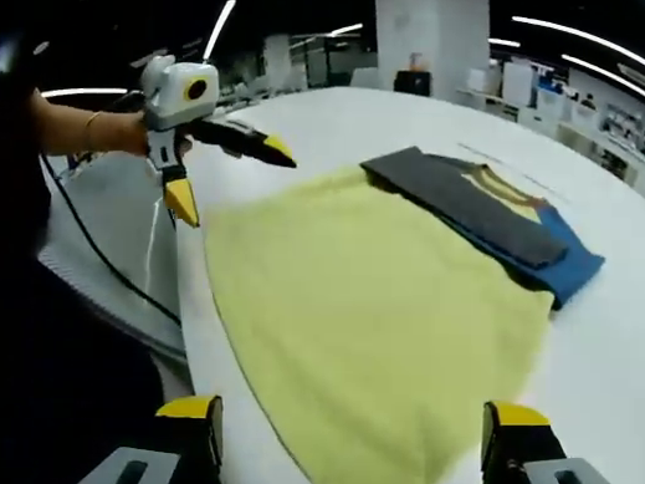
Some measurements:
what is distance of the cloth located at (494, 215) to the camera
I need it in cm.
approximately 26.7 cm
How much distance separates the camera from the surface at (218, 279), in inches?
approximately 9.7 in
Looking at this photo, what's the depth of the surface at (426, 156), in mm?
approximately 423 mm
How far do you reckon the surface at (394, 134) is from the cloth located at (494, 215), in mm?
approximately 363 mm
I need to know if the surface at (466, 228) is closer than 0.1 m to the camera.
no
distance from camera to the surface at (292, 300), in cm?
approximately 21.3 cm
